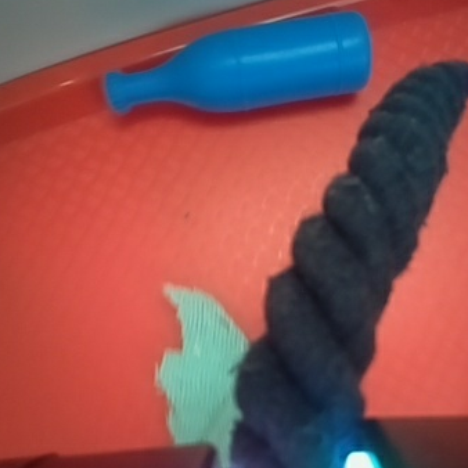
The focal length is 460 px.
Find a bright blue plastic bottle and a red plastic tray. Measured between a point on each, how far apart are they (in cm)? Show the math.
Bright blue plastic bottle: at (309, 57), depth ≈ 17.8 cm
Red plastic tray: at (42, 216), depth ≈ 19.6 cm
Difference in the image plane ≈ 13.1 cm
Depth difference = 19.6 - 17.8 = 1.8 cm
Total distance = √(difference in the image plane² + depth difference²) = √(13.1² + 1.8²) = 13.2 cm
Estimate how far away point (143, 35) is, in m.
0.19
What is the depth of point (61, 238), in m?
0.20
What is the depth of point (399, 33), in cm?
20.5
